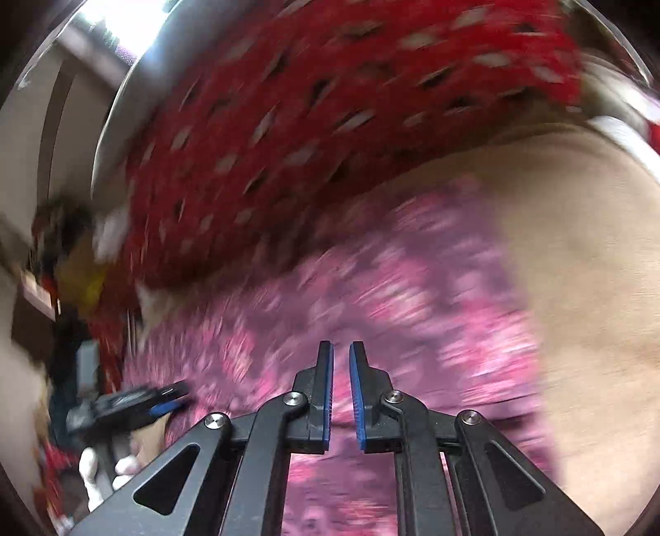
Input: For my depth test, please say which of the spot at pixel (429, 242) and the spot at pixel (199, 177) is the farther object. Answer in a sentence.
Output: The spot at pixel (199, 177) sits farther back.
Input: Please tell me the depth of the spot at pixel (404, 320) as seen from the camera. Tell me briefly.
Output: Roughly 17 centimetres from the viewpoint.
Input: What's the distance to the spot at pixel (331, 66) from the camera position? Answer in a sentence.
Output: The spot at pixel (331, 66) sits about 19 centimetres away.
